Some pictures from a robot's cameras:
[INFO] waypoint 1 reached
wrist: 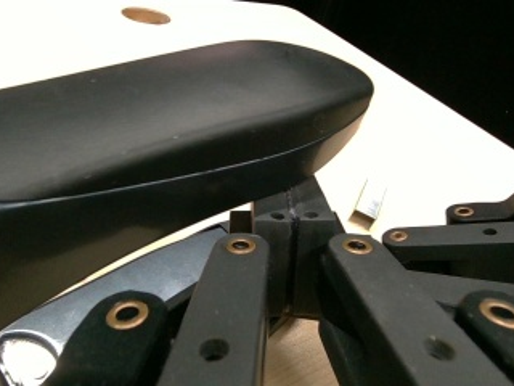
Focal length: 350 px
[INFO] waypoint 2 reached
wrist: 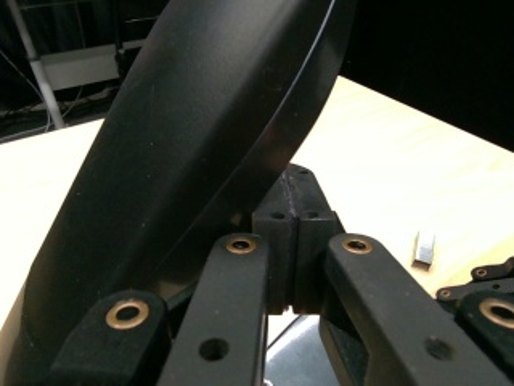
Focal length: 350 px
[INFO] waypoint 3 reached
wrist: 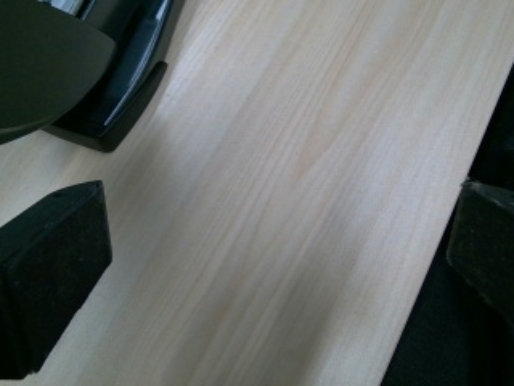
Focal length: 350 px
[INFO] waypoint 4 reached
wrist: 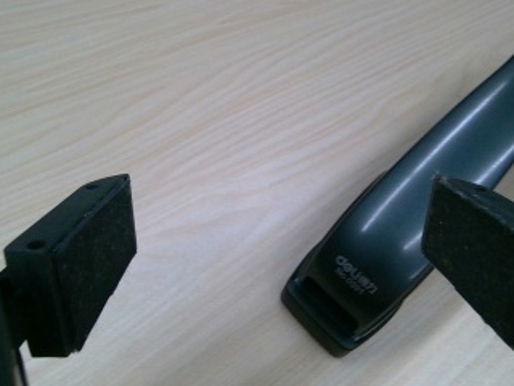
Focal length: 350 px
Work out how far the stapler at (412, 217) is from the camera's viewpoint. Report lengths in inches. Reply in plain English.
The camera is 5.9in from the stapler at (412, 217).
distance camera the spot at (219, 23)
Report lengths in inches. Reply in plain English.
Looks like 13.1in.
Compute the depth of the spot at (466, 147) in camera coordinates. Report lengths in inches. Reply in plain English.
6.3in, roughly.
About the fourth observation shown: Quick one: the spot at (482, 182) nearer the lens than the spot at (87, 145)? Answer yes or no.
Yes
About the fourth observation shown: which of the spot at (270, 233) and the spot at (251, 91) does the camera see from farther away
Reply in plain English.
The spot at (251, 91), I'd say.
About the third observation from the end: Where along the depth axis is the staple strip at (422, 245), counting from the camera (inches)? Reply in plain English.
11.0in or so.
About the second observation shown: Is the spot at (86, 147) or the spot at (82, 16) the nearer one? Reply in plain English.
Should be the spot at (86, 147).
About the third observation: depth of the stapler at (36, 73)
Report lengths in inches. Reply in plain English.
The stapler at (36, 73) sits about 4.1in away.
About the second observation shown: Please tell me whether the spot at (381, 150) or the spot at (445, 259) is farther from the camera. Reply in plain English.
The spot at (381, 150), I'd say.
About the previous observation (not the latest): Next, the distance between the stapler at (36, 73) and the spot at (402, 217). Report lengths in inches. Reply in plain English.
Approximately 5.8in.
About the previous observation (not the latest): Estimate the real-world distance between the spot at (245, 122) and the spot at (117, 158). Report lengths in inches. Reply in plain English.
Close to 2.4in.
